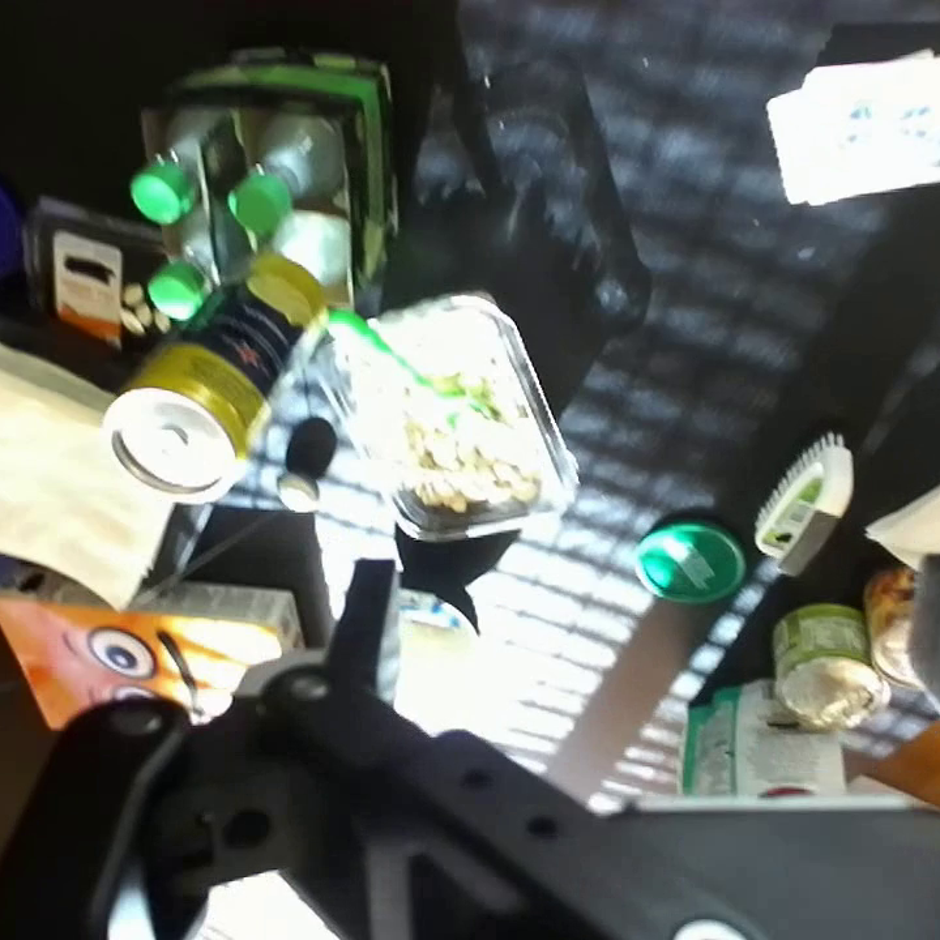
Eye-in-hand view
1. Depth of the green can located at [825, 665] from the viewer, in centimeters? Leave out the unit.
75.7
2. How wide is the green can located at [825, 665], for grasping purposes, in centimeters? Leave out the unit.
8.0
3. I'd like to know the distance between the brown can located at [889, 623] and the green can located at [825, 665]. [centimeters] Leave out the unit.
5.9
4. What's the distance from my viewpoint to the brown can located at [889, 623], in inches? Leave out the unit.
29.2
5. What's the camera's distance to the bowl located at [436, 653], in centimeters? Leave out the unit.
84.8
